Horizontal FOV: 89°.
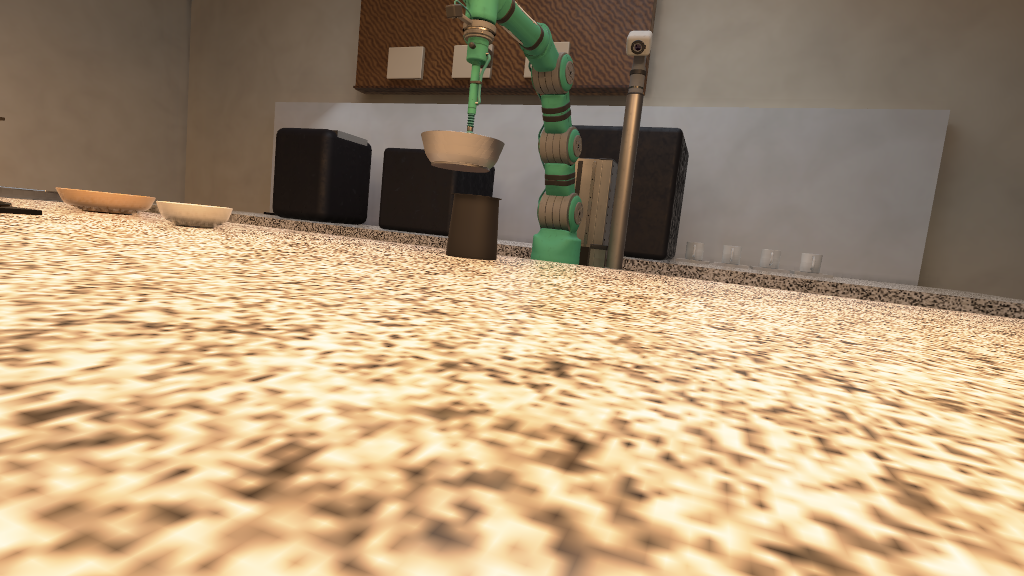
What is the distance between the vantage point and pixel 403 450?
0.147 metres

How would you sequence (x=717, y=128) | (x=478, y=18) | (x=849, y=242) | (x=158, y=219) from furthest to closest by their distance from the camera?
1. (x=717, y=128)
2. (x=849, y=242)
3. (x=158, y=219)
4. (x=478, y=18)

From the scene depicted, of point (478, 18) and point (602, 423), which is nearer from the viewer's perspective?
point (602, 423)

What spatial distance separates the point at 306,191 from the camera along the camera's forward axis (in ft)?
10.741

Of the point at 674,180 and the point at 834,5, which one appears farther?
the point at 834,5

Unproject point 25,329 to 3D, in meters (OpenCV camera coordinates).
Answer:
(-0.212, 0.018, 0.228)

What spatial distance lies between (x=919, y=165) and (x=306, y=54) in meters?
4.395

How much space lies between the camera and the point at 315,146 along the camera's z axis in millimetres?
3227

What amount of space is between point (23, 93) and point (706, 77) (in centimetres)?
480.3

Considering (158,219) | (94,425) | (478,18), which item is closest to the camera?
(94,425)

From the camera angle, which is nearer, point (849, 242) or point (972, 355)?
point (972, 355)

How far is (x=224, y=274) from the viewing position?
0.466 metres

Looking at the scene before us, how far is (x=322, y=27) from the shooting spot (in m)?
4.285

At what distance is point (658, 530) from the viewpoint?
0.119 m

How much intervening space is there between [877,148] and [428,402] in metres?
3.446

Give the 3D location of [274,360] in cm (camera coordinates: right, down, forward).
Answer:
(-10.0, 3.1, 22.0)

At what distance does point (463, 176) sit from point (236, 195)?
2.843 meters

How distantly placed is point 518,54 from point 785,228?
2054 millimetres

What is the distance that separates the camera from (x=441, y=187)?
9.629 ft

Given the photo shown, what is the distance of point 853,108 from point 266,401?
11.942ft

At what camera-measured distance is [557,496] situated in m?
0.130

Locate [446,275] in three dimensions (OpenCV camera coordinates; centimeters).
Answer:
(-8.4, -1.6, 66.9)

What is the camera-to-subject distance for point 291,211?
3331 millimetres
